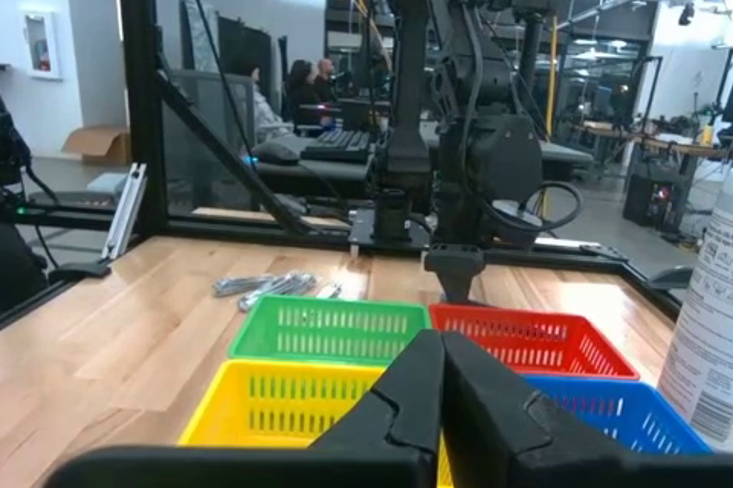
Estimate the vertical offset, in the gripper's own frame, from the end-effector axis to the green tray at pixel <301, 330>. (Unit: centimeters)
Move 15.9 centimeters down.

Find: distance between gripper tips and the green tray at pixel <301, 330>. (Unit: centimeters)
It's 35.9 centimeters.

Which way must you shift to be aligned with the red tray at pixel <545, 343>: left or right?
Right, as far as I can tell.

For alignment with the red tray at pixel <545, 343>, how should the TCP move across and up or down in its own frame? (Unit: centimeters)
It's 12.7 centimeters right and 18.0 centimeters down.

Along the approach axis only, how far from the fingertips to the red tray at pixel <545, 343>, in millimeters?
About 318 millimeters.

